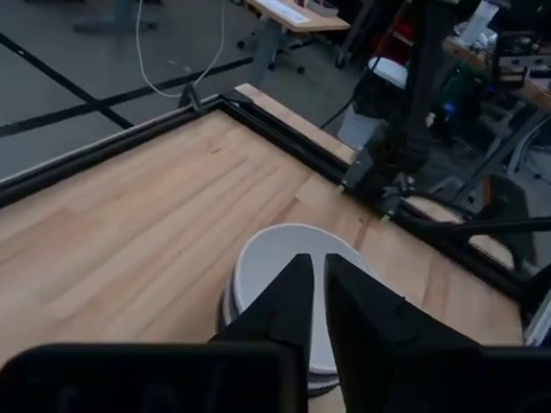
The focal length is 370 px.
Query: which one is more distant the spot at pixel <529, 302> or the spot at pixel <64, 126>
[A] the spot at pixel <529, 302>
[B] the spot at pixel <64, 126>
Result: B
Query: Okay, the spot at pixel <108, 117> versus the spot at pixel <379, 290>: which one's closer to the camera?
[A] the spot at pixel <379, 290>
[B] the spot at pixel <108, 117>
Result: A
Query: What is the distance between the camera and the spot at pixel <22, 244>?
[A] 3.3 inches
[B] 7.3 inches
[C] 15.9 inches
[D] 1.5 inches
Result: C
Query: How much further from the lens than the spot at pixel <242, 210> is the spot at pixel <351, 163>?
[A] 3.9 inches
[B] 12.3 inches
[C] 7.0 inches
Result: C
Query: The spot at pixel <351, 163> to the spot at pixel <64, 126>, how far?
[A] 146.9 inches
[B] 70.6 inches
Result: B
